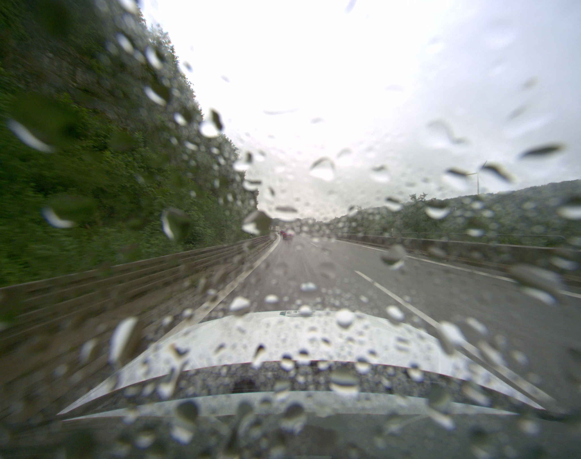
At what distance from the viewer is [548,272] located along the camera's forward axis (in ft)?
20.7

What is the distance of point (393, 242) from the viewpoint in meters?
17.2

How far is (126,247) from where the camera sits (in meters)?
4.86

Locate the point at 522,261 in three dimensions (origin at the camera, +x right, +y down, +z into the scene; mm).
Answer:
(7819, 1116, 7462)

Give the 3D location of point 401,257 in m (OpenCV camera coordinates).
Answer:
(5.69, 1.53, 11.54)

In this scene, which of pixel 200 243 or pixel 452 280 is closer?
pixel 452 280

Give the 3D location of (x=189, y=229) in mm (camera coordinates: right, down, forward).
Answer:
(-4297, 49, 8904)

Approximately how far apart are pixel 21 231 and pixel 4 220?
1.57 ft

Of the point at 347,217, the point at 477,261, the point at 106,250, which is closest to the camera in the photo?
the point at 106,250

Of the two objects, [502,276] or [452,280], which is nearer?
[452,280]

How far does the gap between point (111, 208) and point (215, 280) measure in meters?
4.31

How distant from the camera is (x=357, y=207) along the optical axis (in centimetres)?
5143

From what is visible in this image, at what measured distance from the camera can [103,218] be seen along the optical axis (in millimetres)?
6355

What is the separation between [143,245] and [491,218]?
33.2 metres

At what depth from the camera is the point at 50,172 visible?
484 cm

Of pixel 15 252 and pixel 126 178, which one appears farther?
pixel 126 178

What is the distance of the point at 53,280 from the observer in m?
3.39

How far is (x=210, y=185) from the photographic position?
77.7ft

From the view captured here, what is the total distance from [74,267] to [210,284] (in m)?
2.77

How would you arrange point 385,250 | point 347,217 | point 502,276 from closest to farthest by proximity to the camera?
point 502,276
point 385,250
point 347,217

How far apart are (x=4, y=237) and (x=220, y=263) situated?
586 centimetres

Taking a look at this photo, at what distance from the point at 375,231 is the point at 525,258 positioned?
94.5 ft

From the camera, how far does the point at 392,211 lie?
36.7 metres
